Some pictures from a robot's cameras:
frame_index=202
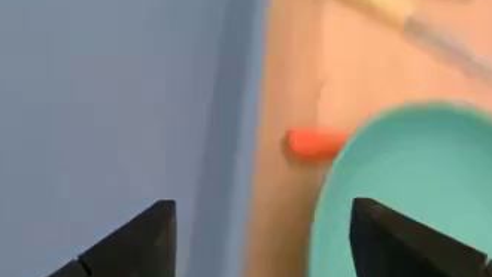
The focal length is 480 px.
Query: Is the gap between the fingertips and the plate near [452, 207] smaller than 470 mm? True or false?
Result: true
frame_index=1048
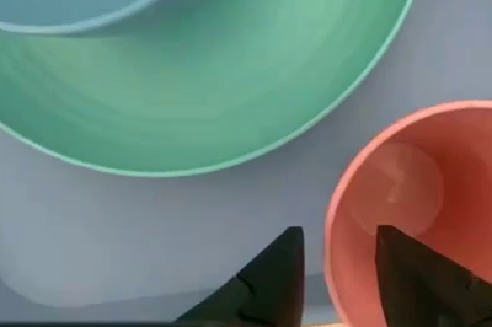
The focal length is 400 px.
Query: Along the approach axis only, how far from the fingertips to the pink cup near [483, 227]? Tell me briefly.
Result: To be level with the pink cup near [483, 227], the gripper must still advance 41 mm.
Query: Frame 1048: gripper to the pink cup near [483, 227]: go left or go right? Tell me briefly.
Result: Relative to the gripper, the pink cup near [483, 227] is on the right.
